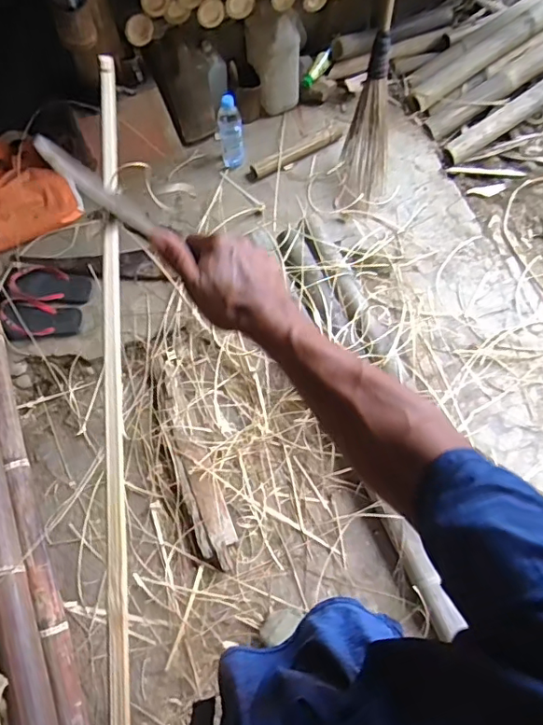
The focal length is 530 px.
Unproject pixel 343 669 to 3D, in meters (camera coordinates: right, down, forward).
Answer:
(0.063, 0.267, 0.439)

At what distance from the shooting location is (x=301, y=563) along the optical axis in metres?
1.230

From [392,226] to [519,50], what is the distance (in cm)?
71.4

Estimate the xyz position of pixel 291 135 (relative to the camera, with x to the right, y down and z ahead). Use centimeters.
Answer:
(6.2, -66.8, 161.7)

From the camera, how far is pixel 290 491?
129.8 centimetres

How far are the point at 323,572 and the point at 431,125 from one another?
1.354 meters

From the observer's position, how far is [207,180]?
1.580 meters

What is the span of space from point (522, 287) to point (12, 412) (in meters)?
1.365

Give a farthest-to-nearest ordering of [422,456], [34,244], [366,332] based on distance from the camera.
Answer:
1. [34,244]
2. [366,332]
3. [422,456]

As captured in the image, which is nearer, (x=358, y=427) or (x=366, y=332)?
(x=358, y=427)

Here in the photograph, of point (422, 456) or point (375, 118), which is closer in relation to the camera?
point (422, 456)

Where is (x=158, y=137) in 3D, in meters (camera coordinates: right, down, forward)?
(-0.301, -0.597, 1.470)

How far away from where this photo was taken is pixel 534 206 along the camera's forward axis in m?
1.620

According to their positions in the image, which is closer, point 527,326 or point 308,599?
point 308,599

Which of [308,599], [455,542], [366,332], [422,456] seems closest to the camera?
[455,542]

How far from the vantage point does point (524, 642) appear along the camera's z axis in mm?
256

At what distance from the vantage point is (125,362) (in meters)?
1.419

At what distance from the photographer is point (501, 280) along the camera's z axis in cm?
149.1

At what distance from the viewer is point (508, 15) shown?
67.30 inches

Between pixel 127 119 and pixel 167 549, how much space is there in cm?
107.5

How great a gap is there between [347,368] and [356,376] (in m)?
0.012

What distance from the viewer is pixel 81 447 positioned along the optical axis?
1.343 meters

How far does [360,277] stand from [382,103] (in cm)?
44.7
